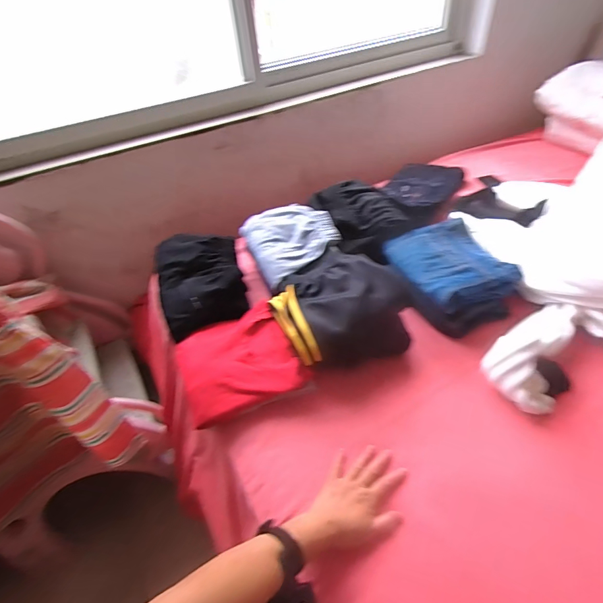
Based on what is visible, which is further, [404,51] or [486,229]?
[404,51]

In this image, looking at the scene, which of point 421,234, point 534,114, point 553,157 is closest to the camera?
point 421,234

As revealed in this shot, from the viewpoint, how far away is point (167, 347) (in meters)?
0.869

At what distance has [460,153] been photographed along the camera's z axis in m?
1.465

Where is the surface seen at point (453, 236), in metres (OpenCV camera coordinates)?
(0.350, -0.150, 0.883)

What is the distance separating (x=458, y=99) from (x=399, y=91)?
0.946 ft

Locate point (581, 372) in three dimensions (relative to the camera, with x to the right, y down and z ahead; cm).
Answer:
(50.7, 12.8, 68.7)

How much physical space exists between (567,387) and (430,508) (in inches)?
13.57

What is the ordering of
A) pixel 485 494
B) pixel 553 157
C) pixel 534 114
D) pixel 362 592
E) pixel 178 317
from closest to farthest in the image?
1. pixel 362 592
2. pixel 485 494
3. pixel 178 317
4. pixel 553 157
5. pixel 534 114

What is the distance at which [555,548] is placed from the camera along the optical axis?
496mm

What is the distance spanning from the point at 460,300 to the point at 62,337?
0.953 meters

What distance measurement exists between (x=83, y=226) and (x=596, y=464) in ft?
3.799

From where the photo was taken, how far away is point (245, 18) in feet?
3.232

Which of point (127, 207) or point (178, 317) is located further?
point (127, 207)

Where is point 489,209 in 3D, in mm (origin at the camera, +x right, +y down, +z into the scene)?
(501, -244, 1017)

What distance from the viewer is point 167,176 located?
3.551 feet

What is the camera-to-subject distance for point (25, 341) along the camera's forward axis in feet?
2.068

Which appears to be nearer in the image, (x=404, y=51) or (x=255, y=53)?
(x=255, y=53)

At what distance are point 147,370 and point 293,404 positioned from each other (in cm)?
53.5

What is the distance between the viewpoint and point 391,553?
1.649ft

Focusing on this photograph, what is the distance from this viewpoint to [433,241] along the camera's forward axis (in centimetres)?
86.8

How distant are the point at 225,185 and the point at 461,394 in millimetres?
894

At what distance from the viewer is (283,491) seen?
0.586 m
